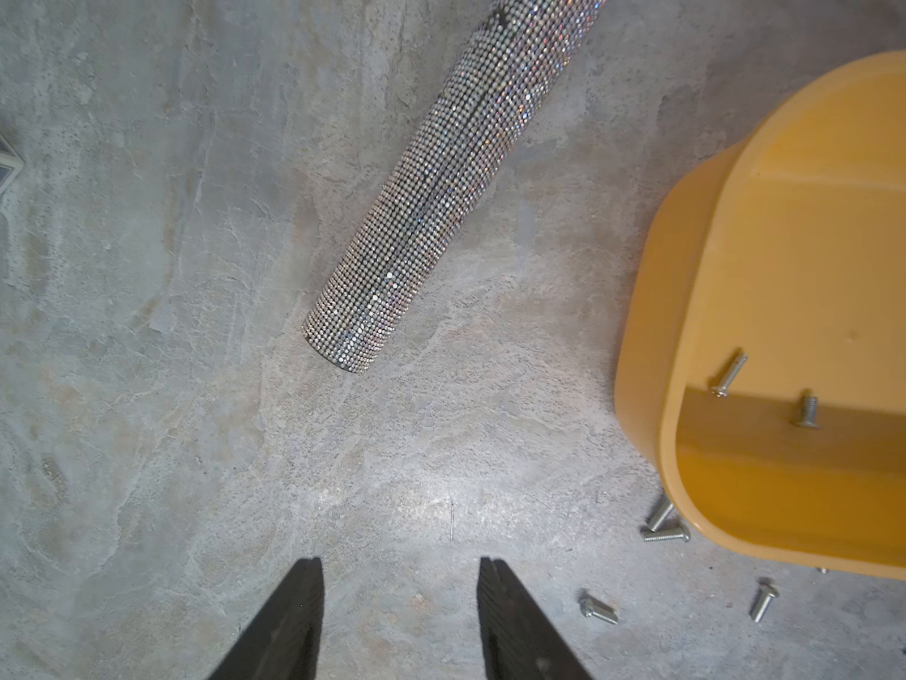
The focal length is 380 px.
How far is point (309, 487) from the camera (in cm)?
22.4
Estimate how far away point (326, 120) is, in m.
0.187
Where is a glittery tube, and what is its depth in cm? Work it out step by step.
Pixel: (439, 195)
Edges: (409, 143), (483, 192)
Span in the image = sqrt((483 - 409)^2 + (192 - 143)^2) = 89 px
True span ≈ 3.6 cm
Depth = focal length * true span / span in the image = 380 * 3.6 / 89 = 15.4 cm
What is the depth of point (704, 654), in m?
0.230
